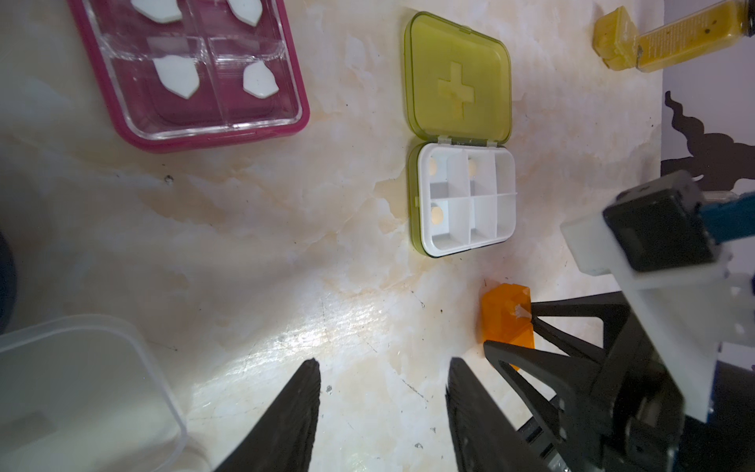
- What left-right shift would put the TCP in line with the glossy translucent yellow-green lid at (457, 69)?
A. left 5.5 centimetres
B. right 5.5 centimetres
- B. right 5.5 centimetres
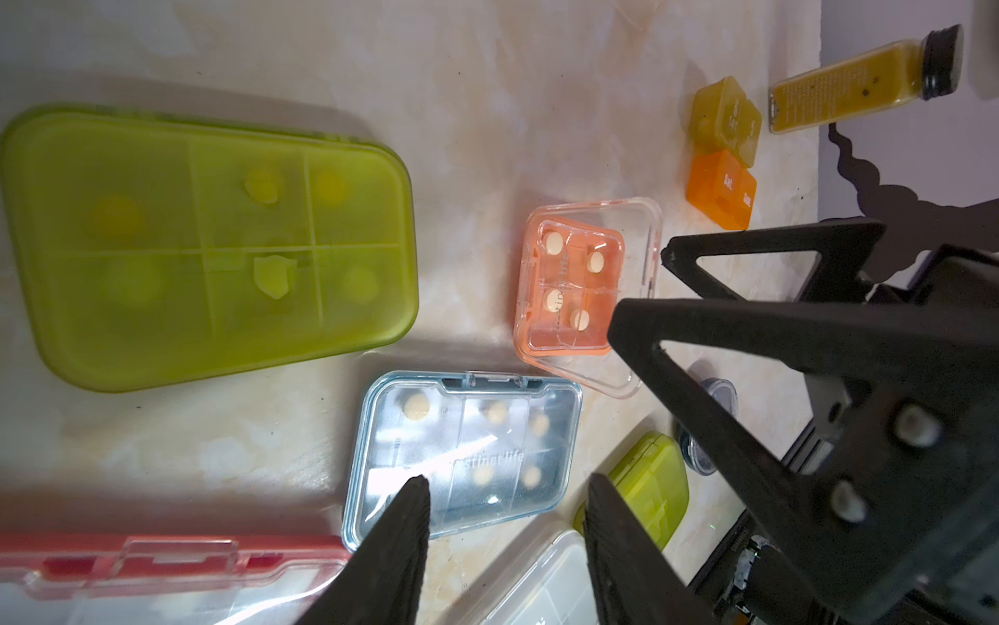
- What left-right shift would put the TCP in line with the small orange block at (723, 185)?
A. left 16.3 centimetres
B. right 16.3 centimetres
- B. right 16.3 centimetres
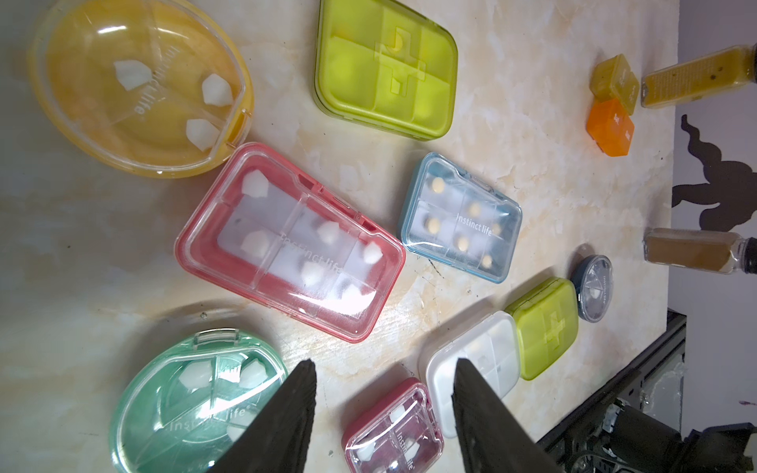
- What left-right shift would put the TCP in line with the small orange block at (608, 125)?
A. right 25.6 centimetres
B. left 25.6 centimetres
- A. right 25.6 centimetres
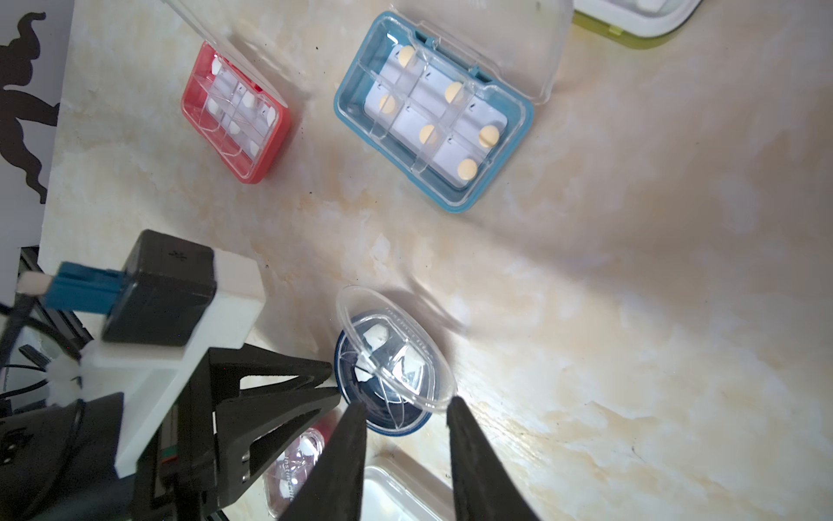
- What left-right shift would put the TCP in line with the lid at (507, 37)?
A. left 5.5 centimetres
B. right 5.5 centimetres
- B. right 5.5 centimetres
